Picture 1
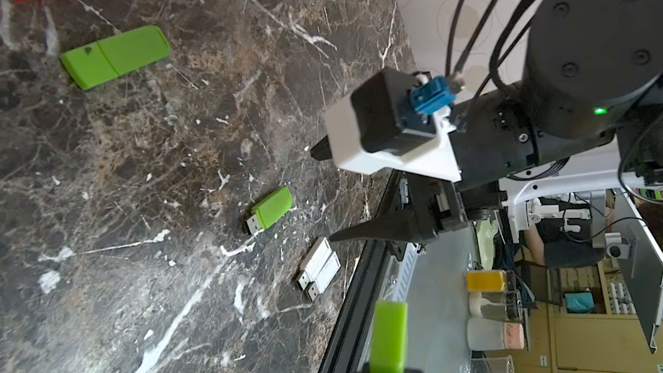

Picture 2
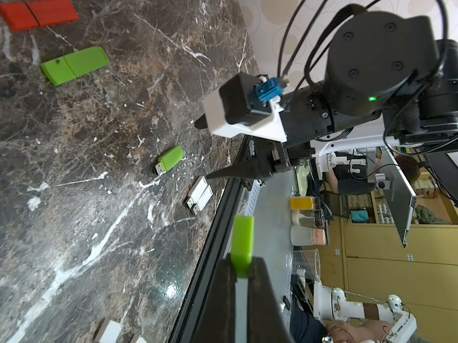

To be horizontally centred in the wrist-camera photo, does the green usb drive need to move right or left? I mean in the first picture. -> Right
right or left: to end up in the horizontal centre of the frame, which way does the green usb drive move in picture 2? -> Right
